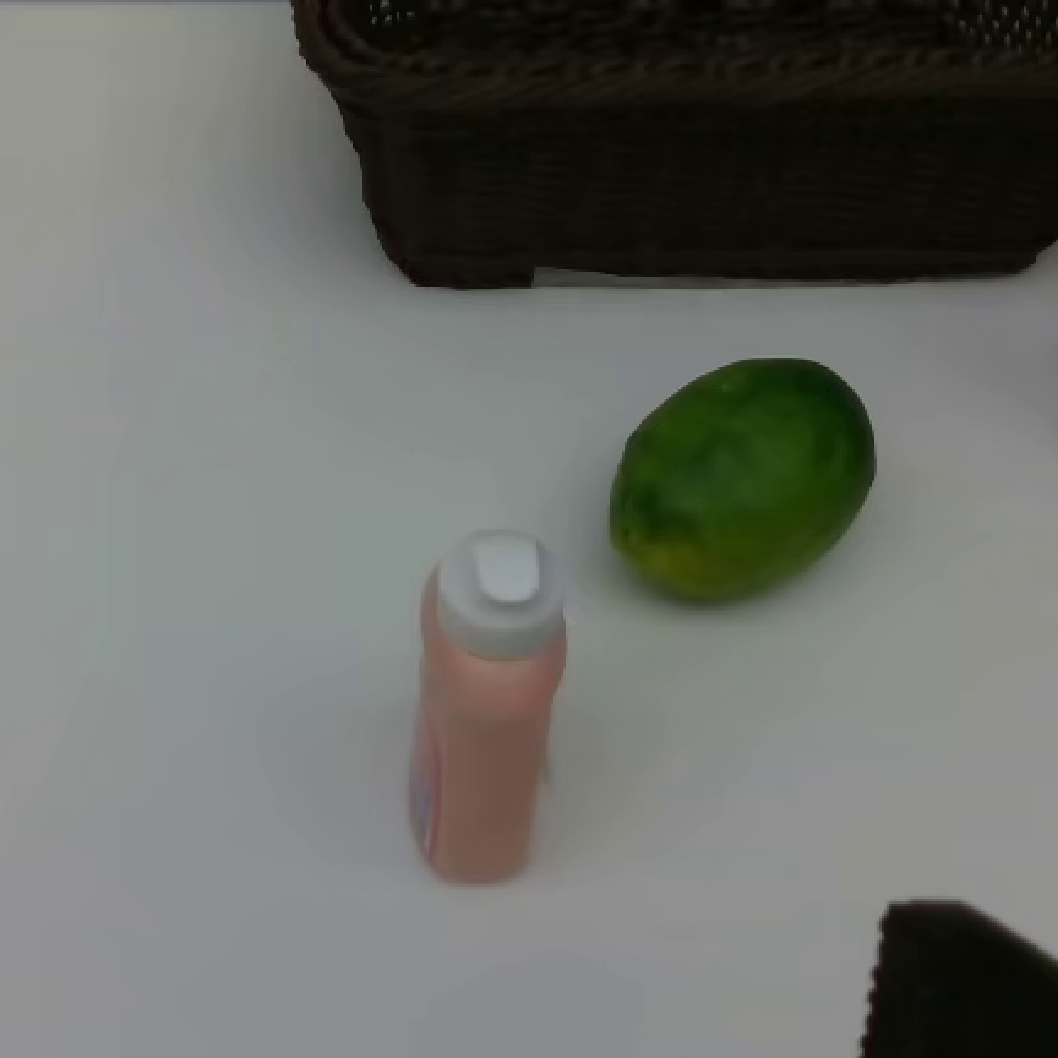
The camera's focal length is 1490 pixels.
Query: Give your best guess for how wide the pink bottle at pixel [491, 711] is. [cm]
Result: 3.2 cm
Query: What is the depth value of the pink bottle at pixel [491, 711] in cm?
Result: 32.9 cm
